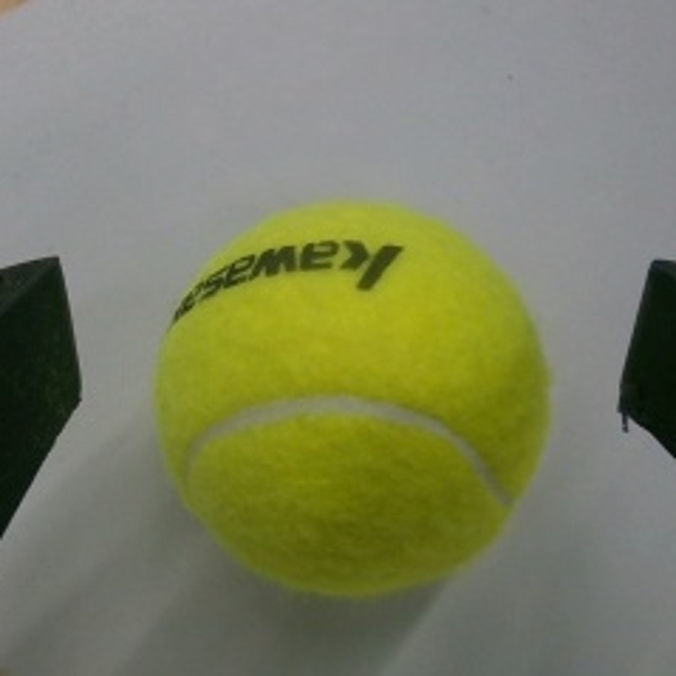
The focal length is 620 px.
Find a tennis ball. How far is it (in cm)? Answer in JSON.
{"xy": [354, 374], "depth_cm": 7.8}
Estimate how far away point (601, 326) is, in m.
0.16
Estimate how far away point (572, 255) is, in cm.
16.7
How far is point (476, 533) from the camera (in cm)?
9.1
